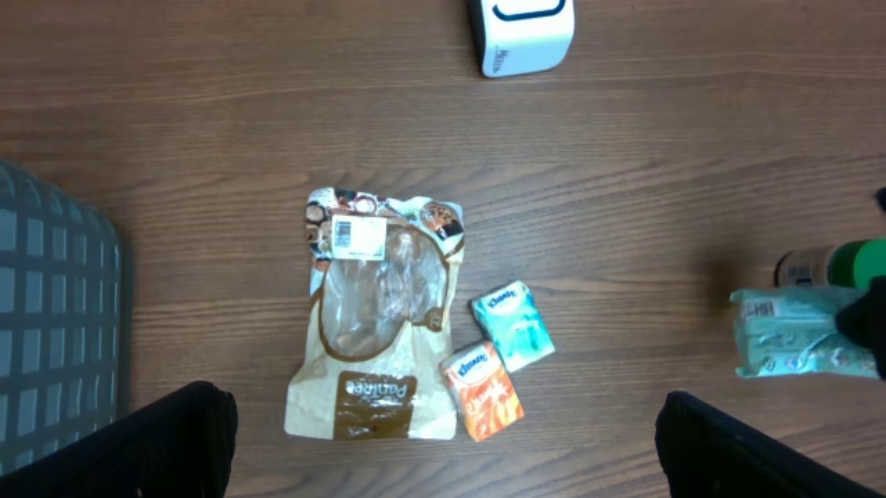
quick q: the white barcode sticker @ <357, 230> or the teal tissue pack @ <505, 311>, which is smaller in real life? -> white barcode sticker
From this view, does the brown snack bag @ <367, 388> appear narrower than 5 cm? Return a boolean. -> false
Seen from the wrist camera, is moving the grey basket @ <62, 248> toward the white barcode sticker a move to the right or to the left? -> right
